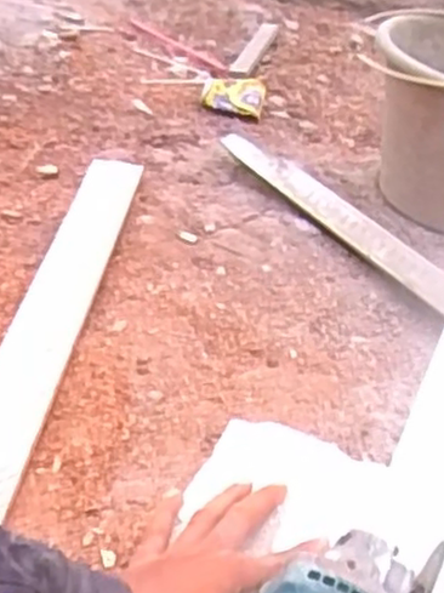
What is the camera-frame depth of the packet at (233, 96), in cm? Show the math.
Edge pixels: (202, 89), (265, 101)
Actual size parallel to the image plane ≈ 9.8 cm
Size in the image = √((265 - 202)² + (101 - 89)²) = 64 px
Focal length ≈ 830 px
Distance = focal length × actual size / size in the image = 830 × 9.8 / 64 = 127.1 cm
